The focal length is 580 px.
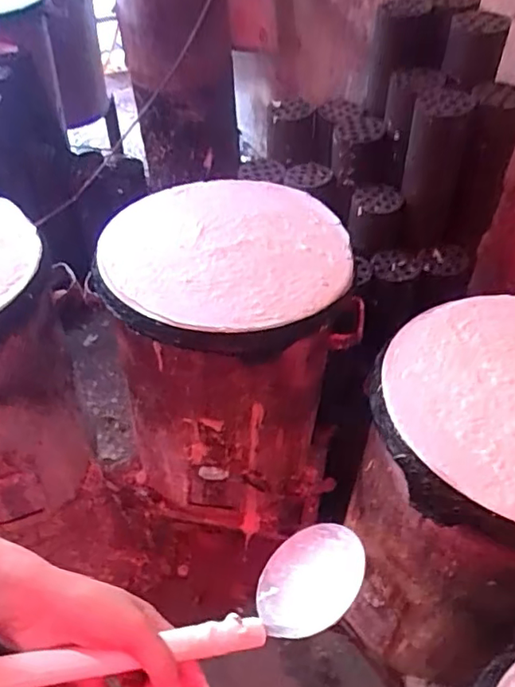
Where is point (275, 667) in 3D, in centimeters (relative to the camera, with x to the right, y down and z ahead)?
(3.8, 65.9, 111.6)

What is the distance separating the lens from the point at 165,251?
2.853 feet

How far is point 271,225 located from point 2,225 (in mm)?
422

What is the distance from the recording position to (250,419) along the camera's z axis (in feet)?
2.910

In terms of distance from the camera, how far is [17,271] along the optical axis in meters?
0.831

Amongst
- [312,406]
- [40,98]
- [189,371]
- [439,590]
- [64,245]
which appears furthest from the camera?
[40,98]

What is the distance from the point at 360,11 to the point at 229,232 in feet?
3.113

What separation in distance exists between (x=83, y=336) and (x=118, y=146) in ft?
3.157

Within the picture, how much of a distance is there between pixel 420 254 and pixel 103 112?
61.70 inches

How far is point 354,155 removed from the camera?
116.3cm

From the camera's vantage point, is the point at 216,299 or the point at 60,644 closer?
the point at 60,644

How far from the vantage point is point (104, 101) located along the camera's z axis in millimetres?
2240

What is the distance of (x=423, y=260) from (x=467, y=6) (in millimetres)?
485

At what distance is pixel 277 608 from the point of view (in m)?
0.436

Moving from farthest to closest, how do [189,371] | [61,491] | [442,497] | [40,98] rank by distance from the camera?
1. [40,98]
2. [61,491]
3. [189,371]
4. [442,497]

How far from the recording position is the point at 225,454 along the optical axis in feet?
3.114

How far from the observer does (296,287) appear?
0.824 m

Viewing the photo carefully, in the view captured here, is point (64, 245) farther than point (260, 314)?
Yes

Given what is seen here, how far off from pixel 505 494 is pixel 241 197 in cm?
62.0

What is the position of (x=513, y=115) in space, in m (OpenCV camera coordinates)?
(0.459, -0.404, 1.141)

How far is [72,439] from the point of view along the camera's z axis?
1049mm

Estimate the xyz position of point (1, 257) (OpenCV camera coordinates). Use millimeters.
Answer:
(-384, -126, 862)

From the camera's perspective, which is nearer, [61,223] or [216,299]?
[216,299]
